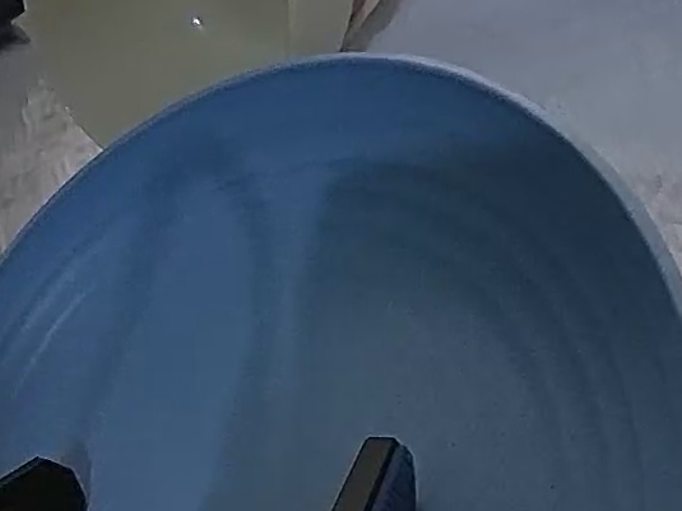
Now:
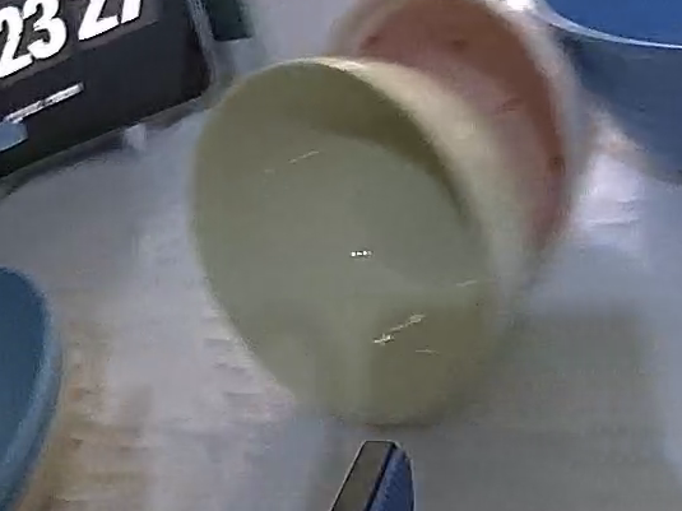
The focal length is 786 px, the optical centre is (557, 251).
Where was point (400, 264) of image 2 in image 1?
[244, 31]
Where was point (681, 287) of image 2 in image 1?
out of view
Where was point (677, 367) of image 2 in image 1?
[529, 60]
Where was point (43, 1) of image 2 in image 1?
out of view
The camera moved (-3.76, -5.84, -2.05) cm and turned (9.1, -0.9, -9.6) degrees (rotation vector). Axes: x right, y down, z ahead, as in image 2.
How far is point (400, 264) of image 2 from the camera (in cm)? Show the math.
Same point in image 1: (244, 31)
Lens distortion: too large to triangulate
Estimated depth ≈ 28.7 cm
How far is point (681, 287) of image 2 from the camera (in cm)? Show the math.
Same point in image 1: out of view, so can't triangulate
Estimated depth ≈ 28.1 cm
